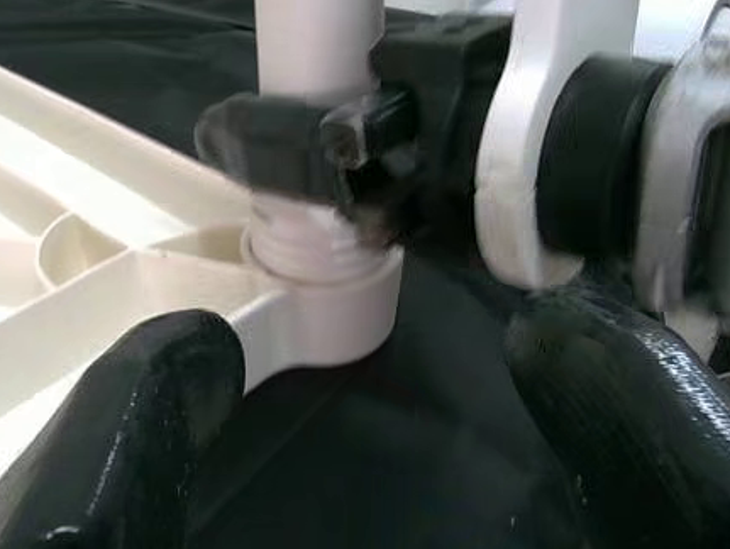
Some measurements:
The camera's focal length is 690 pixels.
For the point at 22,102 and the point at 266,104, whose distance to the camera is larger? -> The point at 22,102 is deeper.
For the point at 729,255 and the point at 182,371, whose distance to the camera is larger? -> The point at 729,255 is deeper.
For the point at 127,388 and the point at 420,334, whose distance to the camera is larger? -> The point at 420,334 is deeper.
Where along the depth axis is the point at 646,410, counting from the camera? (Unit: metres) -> Somewhere near 0.073 meters.
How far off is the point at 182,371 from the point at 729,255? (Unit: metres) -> Straight line: 0.103 meters.
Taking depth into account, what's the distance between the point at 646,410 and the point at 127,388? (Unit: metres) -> It's about 0.054 meters.
